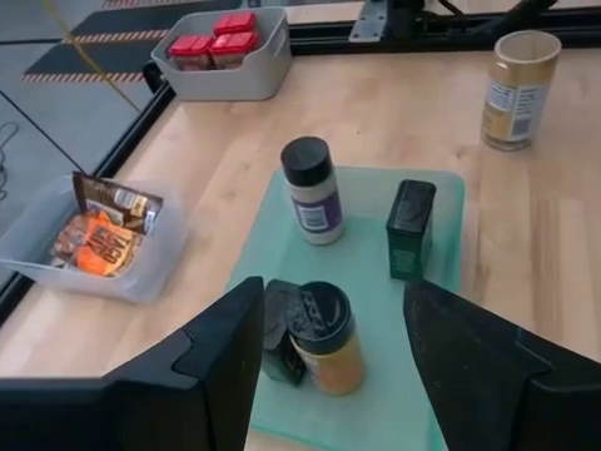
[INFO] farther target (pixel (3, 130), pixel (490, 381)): Pixel (3, 130)
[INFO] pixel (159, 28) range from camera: 2965 mm
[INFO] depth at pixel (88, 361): 401 mm
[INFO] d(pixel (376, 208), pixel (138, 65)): 2713 mm
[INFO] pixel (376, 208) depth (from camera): 445 mm
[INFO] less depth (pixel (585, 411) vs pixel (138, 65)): Pixel (585, 411)
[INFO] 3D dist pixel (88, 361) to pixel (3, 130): 2775 mm
